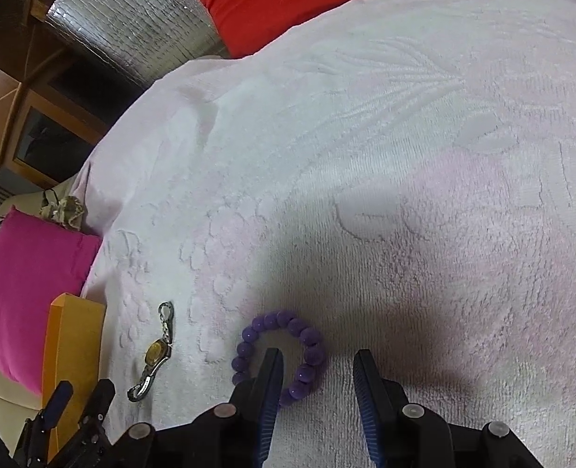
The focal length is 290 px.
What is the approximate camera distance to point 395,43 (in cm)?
21.8

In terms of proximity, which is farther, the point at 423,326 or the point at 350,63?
the point at 350,63

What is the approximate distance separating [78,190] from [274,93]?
1.743 feet

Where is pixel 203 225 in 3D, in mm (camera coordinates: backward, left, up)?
(-236, 71, 9)

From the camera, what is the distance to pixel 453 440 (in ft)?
0.178

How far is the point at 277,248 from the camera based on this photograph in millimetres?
174

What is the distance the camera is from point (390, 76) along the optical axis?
19.3 cm

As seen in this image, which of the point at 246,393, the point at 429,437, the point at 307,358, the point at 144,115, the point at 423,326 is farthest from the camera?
the point at 144,115

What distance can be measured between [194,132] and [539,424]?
0.426 meters

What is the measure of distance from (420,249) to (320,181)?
76mm

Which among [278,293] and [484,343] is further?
[278,293]

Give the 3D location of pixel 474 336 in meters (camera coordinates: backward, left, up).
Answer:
(-0.094, -0.076, -0.039)

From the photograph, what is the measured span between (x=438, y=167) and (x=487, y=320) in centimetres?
8.1

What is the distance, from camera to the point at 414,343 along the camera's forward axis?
0.354 ft

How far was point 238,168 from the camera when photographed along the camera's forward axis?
0.243 metres

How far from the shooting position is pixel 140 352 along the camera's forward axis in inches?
9.27

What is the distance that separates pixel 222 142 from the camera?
0.296 m

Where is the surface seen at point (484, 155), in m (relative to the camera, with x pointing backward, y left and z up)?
(-0.121, -0.099, 0.045)

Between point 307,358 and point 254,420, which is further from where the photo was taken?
point 307,358

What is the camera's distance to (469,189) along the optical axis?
4.71 inches

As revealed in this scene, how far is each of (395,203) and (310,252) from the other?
0.054 metres

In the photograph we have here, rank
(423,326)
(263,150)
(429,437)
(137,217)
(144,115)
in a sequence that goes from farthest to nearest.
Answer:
1. (144,115)
2. (137,217)
3. (263,150)
4. (423,326)
5. (429,437)

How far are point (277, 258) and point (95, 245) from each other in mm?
498
